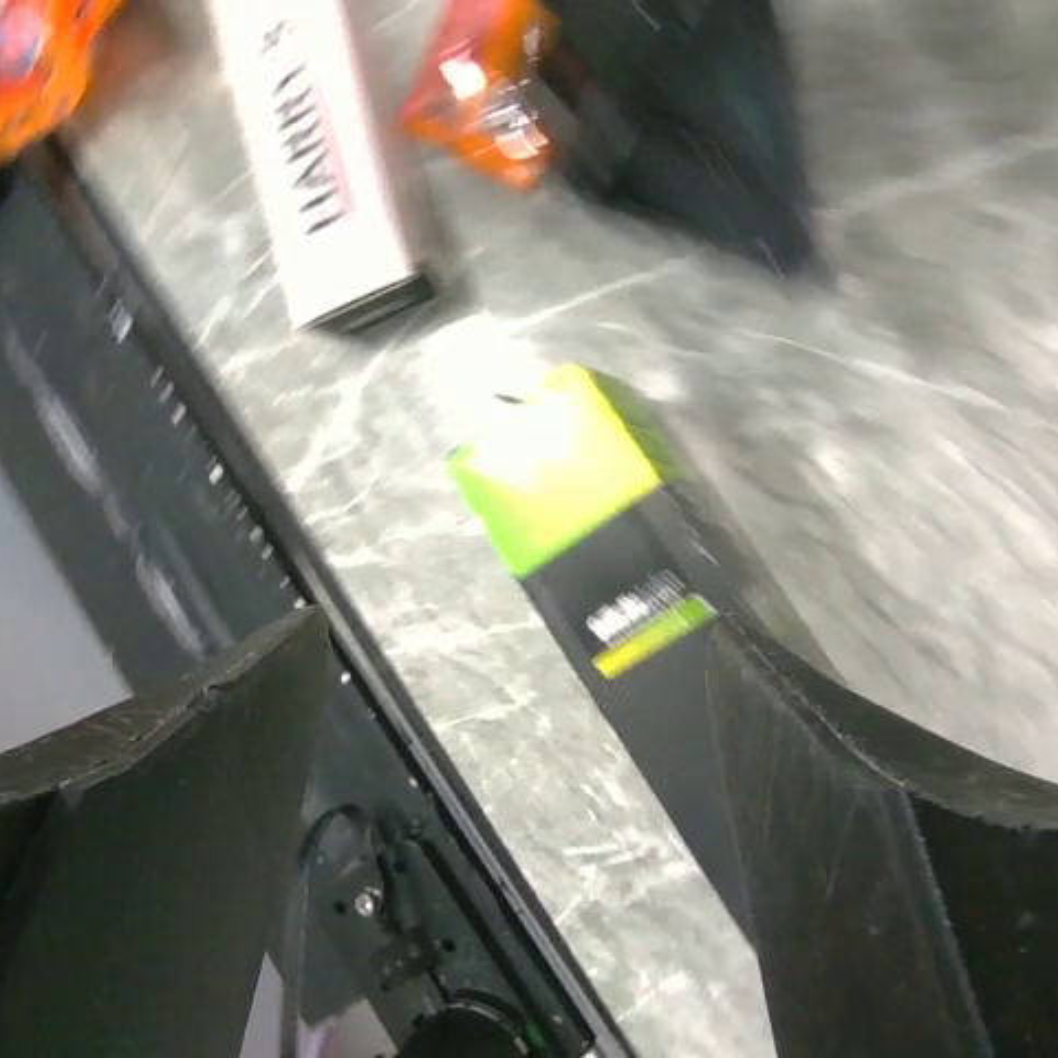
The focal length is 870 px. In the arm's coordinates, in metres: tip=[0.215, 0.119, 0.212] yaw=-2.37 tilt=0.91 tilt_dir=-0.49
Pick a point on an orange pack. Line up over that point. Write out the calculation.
Orange pack: at (470, 109)
Where the gripper would land: (669, 577)
Error right in the image ~ -0.107 m
Error up in the image ~ 0.187 m
Image right, in the arm's axes = (cos(yaw), sin(yaw)) = (cos(-2.37), sin(-2.37)) = (-0.717, -0.697)
Image up, in the arm's axes = (-sin(yaw), cos(yaw)) = (0.697, -0.717)
Move = error right * image right + error up * image up = -0.107 * (-0.717, -0.697) + 0.187 * (0.697, -0.717) = (0.207, -0.060) m
Goal = tip + move = (0.215, 0.119) + (0.207, -0.060) = (0.422, 0.059) m
Length of the move = sqrt(0.207**2 + (-0.060)**2) = 0.216 m
Lined up already (within 0.02 m)? 0.216 >= 0.02, so no
